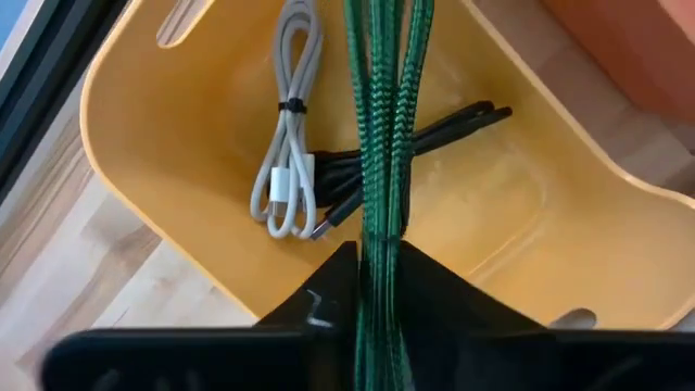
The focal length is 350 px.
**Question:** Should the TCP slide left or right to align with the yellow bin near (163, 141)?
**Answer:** left

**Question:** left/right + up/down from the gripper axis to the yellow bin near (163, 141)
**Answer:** Left by 9.3 centimetres / up by 2.6 centimetres

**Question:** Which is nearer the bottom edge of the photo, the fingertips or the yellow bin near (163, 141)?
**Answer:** The fingertips

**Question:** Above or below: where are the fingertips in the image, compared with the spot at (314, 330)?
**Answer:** Above

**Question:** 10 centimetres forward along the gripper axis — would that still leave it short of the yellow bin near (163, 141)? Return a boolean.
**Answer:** False

